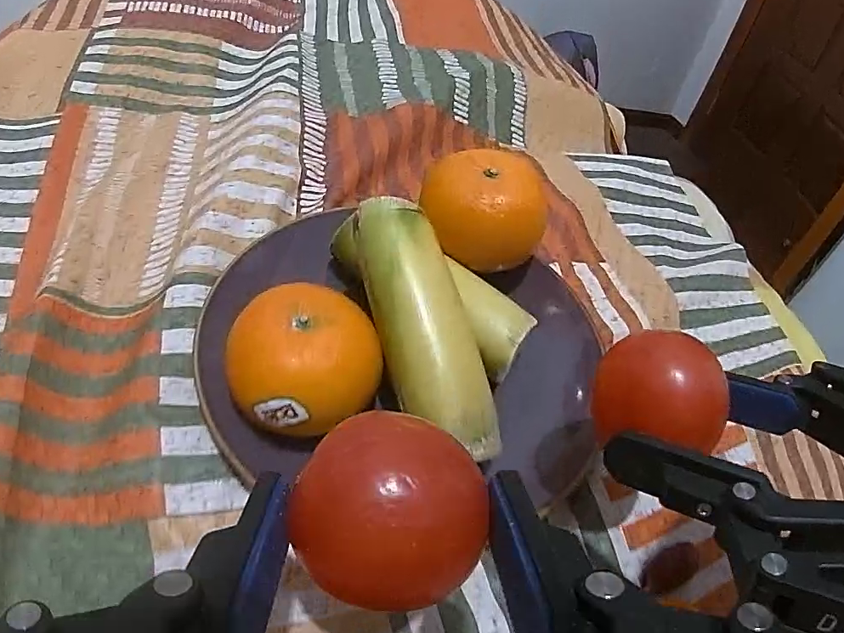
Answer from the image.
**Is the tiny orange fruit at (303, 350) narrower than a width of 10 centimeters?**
yes

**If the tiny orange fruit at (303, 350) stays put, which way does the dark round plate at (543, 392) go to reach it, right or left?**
left

